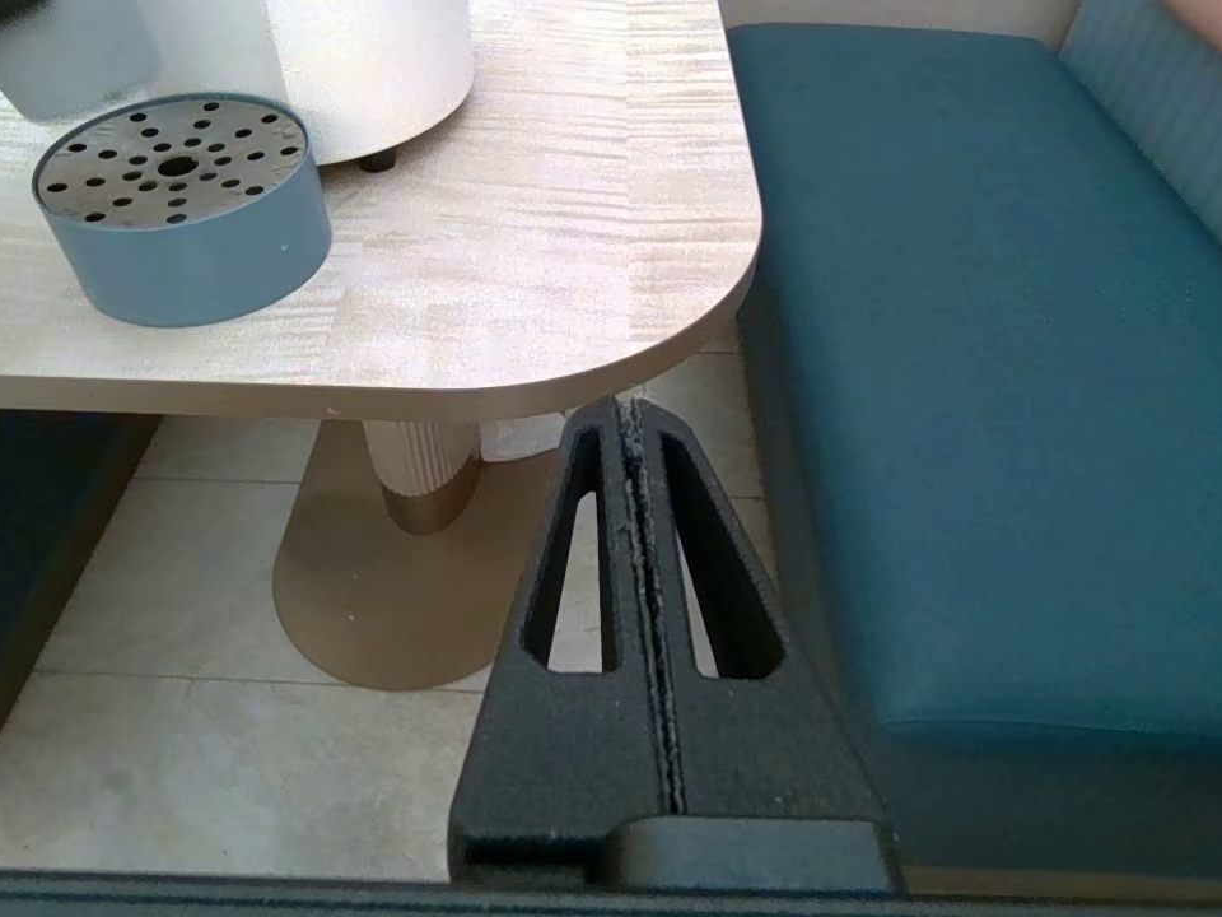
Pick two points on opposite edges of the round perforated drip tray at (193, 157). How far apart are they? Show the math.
True span ≈ 11.7 cm
Endpoints: (37, 187), (306, 136)
Span in pixels = sqrt((306 - 37)^2 + (187 - 136)^2) = 274 px
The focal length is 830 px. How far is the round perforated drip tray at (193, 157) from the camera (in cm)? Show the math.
Distance from the camera = focal length * true span / span in pixels = 830 * 11.7 / 274 = 35.4 cm
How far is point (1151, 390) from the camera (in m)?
0.733
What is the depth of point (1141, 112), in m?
1.093
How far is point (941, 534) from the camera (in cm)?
63.6
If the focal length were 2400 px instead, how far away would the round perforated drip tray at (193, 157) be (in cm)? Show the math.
Distance from the camera = focal length * true span / span in pixels = 2400 * 11.7 / 274 = 102.5 cm
